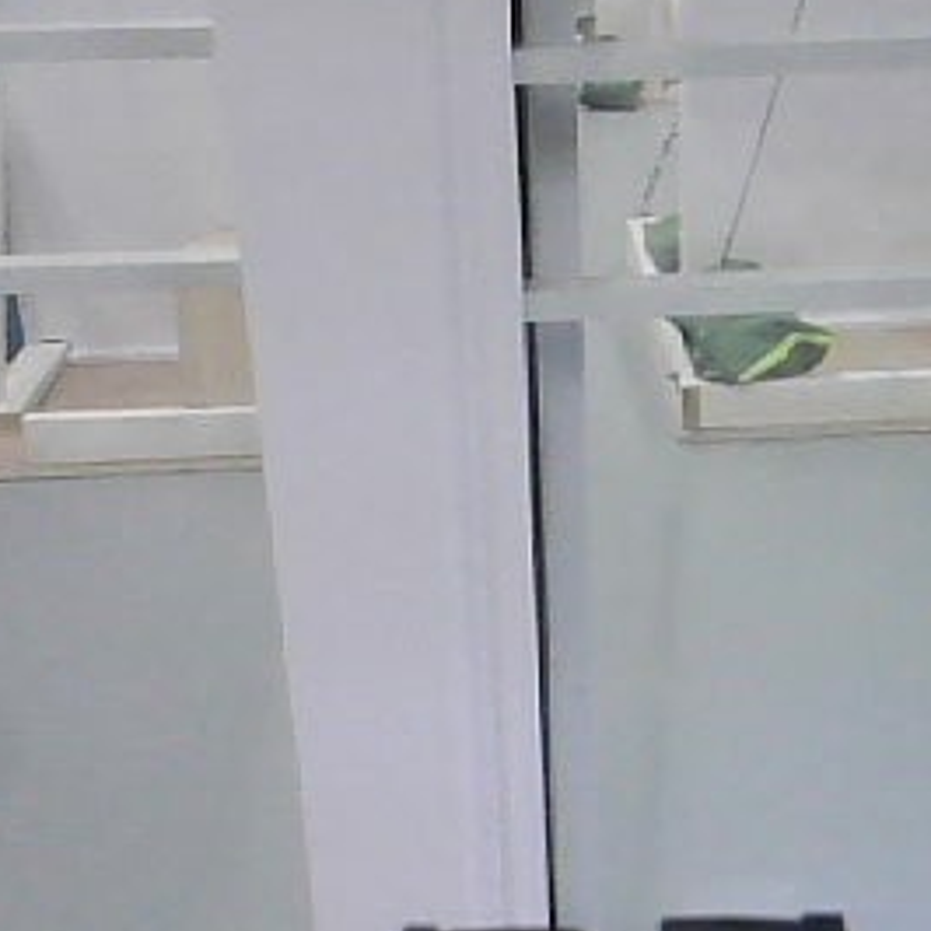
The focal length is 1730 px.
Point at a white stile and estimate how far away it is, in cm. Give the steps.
Location: (393, 470)
Edges: (262, 435), (523, 405)
Size in the image = √((523 - 262)² + (435 - 405)²) = 263 px
True size ≈ 7.4 cm
Distance from the camera = focal length × true size / size in the image = 1730 × 7.4 / 263 = 48.7 cm
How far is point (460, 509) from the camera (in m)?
0.505
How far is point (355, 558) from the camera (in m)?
0.505
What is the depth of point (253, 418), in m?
0.526
